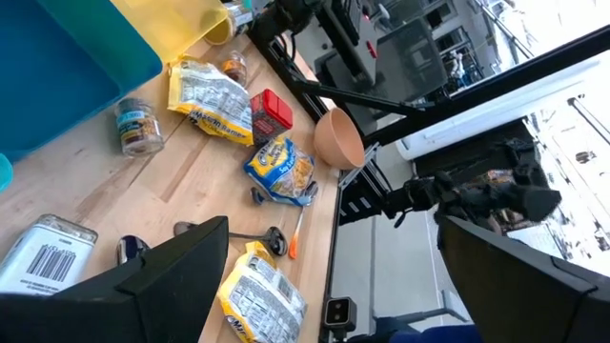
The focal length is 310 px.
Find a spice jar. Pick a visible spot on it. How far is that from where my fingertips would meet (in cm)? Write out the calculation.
Where the fingertips would meet: pixel (336, 228), depth ≈ 11.0 cm
Spice jar: pixel (140, 136), depth ≈ 32.1 cm
Ahead = object depth - fingertip depth = 32.1 - 11.0 = 21.1 cm
Right of the fingertips ≈ -18.4 cm
Down from the fingertips ≈ -5.9 cm
Distance = √(ahead² + right² + down²) = √(21.1² + (-18.4)² + (-5.9)²) = 28.6 cm
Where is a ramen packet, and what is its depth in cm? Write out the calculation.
Pixel: (208, 96)
Opposite edges: (169, 74), (250, 124)
Span in the image = √((250 - 169)² + (124 - 74)²) = 95 px
True span ≈ 12.6 cm
Depth = focal length × true span / span in the image = 310 × 12.6 / 95 = 41.1 cm
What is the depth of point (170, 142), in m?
0.390
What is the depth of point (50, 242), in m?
0.222
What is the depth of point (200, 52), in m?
0.503
